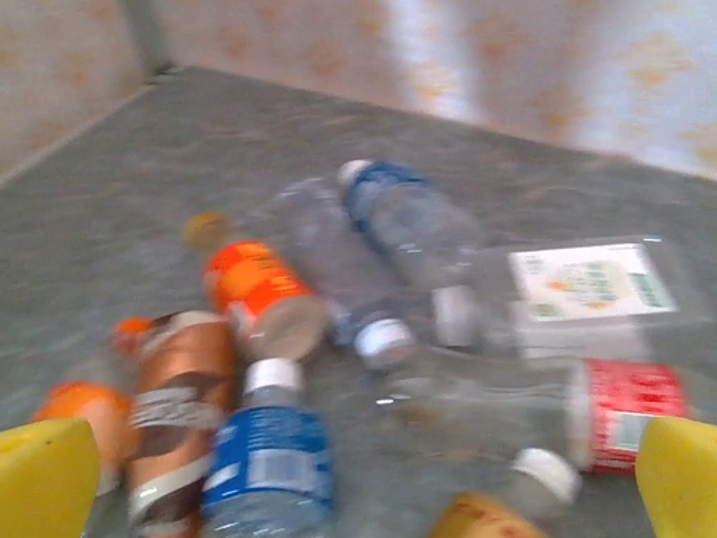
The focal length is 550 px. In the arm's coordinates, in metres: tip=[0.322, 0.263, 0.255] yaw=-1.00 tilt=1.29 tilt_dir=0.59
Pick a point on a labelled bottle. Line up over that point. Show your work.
Labelled bottle: pixel (281, 320)
Going straight down, the gripper lands: below the image
Error right in the image ≈ -0.071 m
Error up in the image ≈ 0.179 m
Image right, in the arm's axes = (cos(yaw), sin(yaw)) = (cos(-1.00), sin(-1.00)) = (0.540, -0.841)
Image up, in the arm's axes = (-sin(yaw), cos(yaw)) = (0.841, 0.540)
Move = error right · image right + error up · image up = -0.071 · (0.540, -0.841) + 0.179 · (0.841, 0.540) = (0.112, 0.156) m
New position = tip + move = (0.322, 0.263) + (0.112, 0.156) = (0.434, 0.419) m
Length of the move = √(0.112² + 0.156²) = 0.192 m
Lined up before the move (within 0.02 m)? 0.192 ≥ 0.02, so no
